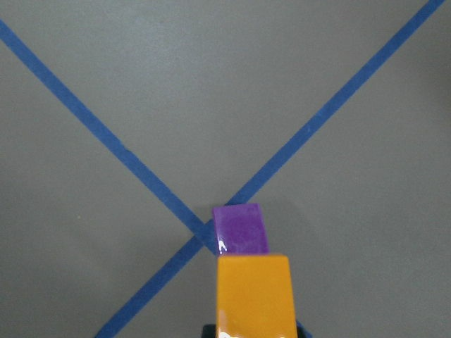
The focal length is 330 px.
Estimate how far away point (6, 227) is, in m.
0.214
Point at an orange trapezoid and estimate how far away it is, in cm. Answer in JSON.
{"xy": [254, 296], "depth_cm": 14.0}
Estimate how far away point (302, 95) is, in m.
0.247
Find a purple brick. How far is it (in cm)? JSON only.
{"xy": [241, 227], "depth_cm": 20.2}
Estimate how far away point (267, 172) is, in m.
0.234
